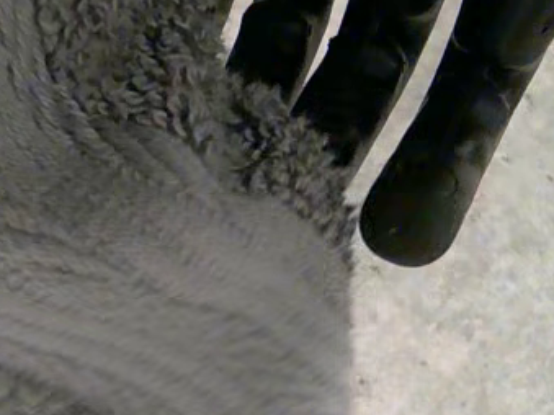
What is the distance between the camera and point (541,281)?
60.3 centimeters
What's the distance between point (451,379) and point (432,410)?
3.7 centimeters
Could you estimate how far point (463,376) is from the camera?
62.6 centimeters
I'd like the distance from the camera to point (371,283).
67.3 centimeters
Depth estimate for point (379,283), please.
67.0 centimeters
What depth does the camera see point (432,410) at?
63.5 centimeters
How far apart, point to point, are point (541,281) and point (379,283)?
15.0 centimeters
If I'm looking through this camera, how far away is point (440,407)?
63.2 centimeters
